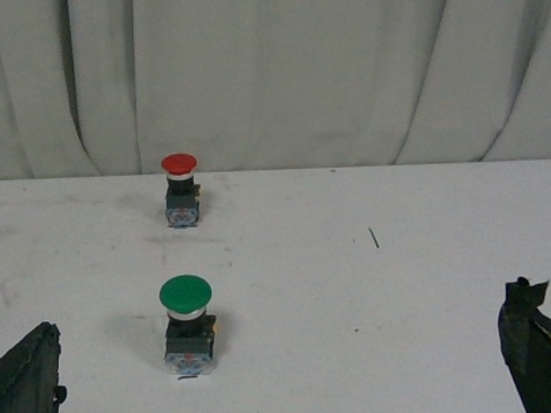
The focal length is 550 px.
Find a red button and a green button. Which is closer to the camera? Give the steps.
Red button: pixel (180, 162), depth ≈ 58.0 cm
Green button: pixel (186, 295), depth ≈ 40.1 cm
Comparison: 40.1 < 58.0
Closer to the camera: green button
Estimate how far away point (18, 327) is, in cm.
48.1
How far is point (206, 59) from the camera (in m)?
0.61
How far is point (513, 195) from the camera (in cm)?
64.8
